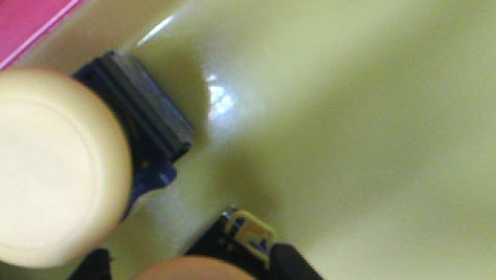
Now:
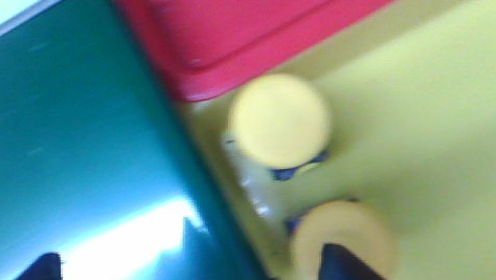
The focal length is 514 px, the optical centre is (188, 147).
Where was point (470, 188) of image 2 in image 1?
[440, 155]
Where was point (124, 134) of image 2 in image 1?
out of view
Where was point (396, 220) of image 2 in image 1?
[329, 223]
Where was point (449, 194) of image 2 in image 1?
[407, 170]
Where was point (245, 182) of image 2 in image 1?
hidden
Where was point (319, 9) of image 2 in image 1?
out of view
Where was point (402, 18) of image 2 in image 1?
out of view
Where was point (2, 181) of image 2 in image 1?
out of view
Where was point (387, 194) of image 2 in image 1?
[311, 185]
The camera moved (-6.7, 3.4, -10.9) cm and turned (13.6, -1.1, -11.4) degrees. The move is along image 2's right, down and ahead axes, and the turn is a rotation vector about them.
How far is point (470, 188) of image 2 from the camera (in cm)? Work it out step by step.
Match in image 1: (440, 155)
Lens distortion: small
Without the rotation = (440, 155) rotated by (-13.6, 1.1, 11.4) degrees = (445, 334)
Parallax in y = 334 − 188 = 146 px
Pixels from centre = 334 − 147 = 187 px
Depth = (focal length × move down − pixels from centre × move ahead) ÷ parallax = (514 × 3.4 − 187 × (-10.9)) ÷ 146 = (1747.6 − (-2038.3)) ÷ 146 = 3785.9 ÷ 146 = 25.9 cm
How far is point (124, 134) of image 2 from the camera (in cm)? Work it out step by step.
Match in image 1: out of view, so can't triangulate
Estimated depth ≈ 22.1 cm
